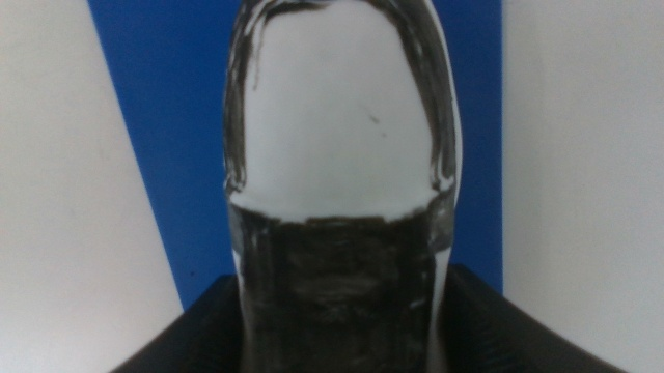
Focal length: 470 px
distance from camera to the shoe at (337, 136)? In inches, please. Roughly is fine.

Around 3 inches.

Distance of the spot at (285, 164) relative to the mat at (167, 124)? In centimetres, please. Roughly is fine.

Just about 5 centimetres.

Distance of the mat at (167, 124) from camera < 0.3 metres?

Yes.

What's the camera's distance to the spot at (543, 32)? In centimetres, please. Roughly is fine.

Its depth is about 12 centimetres.

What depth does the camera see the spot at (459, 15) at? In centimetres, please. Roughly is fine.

About 11 centimetres from the camera.

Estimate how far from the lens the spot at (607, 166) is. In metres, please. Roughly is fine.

That's 0.13 metres.

